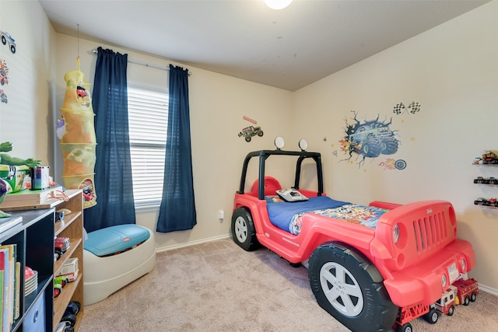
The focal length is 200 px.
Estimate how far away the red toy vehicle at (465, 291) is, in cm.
161.5
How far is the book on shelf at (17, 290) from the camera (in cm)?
71.9
